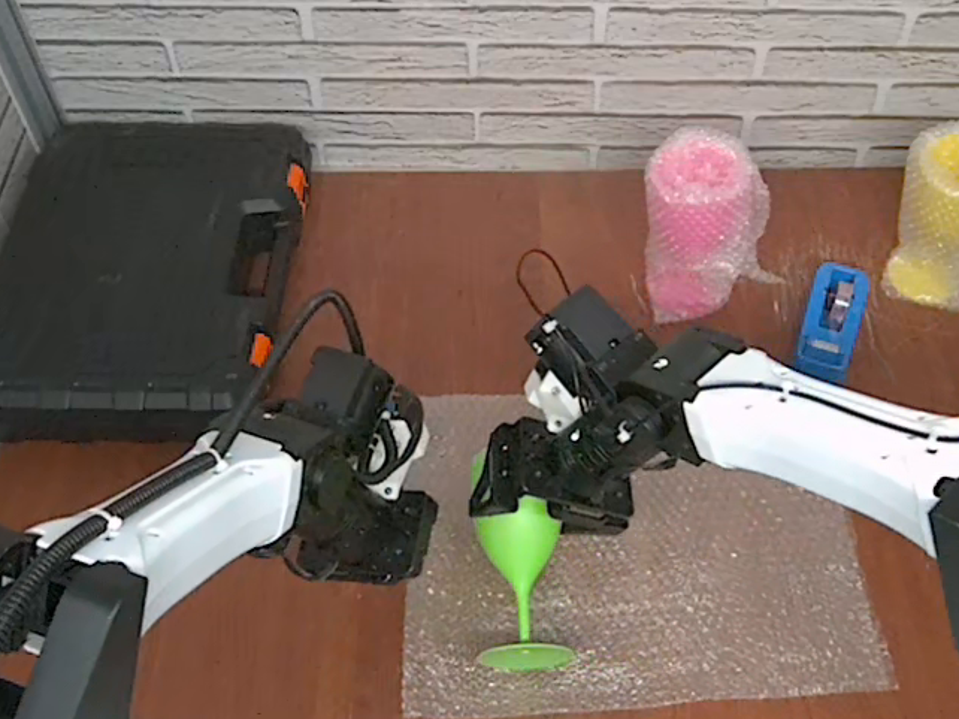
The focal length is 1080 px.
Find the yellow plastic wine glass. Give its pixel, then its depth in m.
(953, 208), 0.992 m
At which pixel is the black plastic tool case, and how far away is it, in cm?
(127, 289), 103.0 cm
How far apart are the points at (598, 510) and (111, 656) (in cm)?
43.6
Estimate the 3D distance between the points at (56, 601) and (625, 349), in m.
0.391
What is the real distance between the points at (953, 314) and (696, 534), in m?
0.375
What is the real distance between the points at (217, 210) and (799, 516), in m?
0.634
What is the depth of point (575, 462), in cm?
78.9
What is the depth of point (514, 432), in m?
0.832
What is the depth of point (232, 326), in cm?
100.5
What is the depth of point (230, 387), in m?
0.962
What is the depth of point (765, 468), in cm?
63.4
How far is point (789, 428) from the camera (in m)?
0.611
